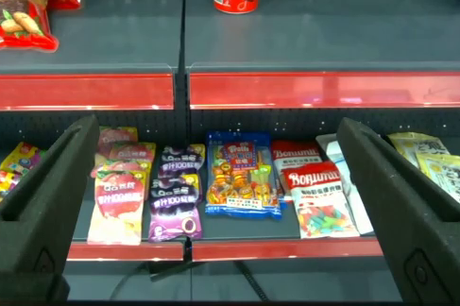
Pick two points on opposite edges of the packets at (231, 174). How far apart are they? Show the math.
Actual size: about 14.9 cm
Edges: (207, 174), (274, 175)
Size in pixels = sqrt((274 - 207)^2 + (175 - 174)^2) = 67 px
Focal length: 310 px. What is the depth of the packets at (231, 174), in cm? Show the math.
Depth = focal length * actual size / size in pixels = 310 * 14.9 / 67 = 68.9 cm
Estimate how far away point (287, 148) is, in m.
0.769
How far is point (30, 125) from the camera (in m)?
0.797
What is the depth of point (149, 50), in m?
0.363
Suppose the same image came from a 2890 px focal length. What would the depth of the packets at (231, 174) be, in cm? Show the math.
Depth = focal length * actual size / size in pixels = 2890 * 14.9 / 67 = 642.7 cm
